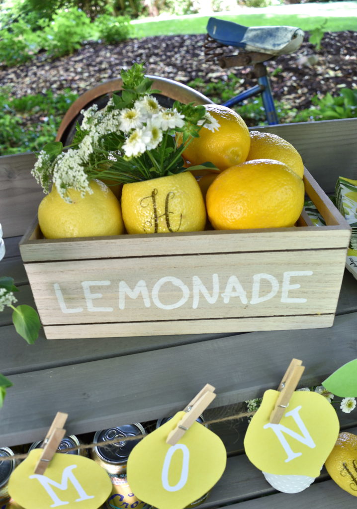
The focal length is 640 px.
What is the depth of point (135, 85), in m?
0.584
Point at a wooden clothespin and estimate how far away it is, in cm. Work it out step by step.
Location: (287, 389)
Edge pixels: (273, 423), (298, 360)
Size in pixels = √((298 − 273)² + (423 − 360)²) = 68 px
Actual size ≈ 6.6 cm
Distance from the camera = focal length × actual size ÷ size in pixels = 640 × 6.6 ÷ 68 = 62.1 cm
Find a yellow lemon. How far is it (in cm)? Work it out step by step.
Location: (255, 196)
Edge pixels: (206, 203), (303, 189)
Size in pixels = √((303 − 206)² + (203 − 189)²) = 98 px
Actual size ≈ 9.2 cm
Distance from the camera = focal length × actual size ÷ size in pixels = 640 × 9.2 ÷ 98 = 60.1 cm
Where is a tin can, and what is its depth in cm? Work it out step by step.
Location: (65, 446)
Edge pixels: (30, 446), (85, 449)
Size in pixels = √((85 − 30)² + (449 − 446)²) = 55 px
Actual size ≈ 5.7 cm
Distance from the camera = focal length × actual size ÷ size in pixels = 640 × 5.7 ÷ 55 = 66.3 cm
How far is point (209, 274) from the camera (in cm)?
61.1
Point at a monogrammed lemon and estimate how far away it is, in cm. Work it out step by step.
Location: (163, 205)
Edge pixels: (122, 208), (204, 203)
Size in pixels = √((204 − 122)² + (208 − 203)²) = 82 px
Actual size ≈ 7.7 cm
Distance from the camera = focal length × actual size ÷ size in pixels = 640 × 7.7 ÷ 82 = 60.1 cm
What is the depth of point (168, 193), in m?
0.590
